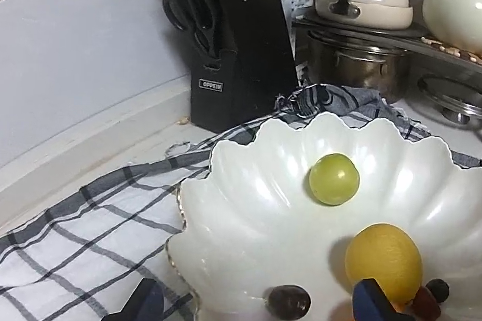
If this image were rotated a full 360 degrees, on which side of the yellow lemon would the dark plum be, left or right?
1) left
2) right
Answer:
1
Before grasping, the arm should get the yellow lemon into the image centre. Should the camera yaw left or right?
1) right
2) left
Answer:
1
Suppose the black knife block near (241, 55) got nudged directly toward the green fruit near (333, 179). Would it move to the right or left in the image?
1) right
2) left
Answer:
1
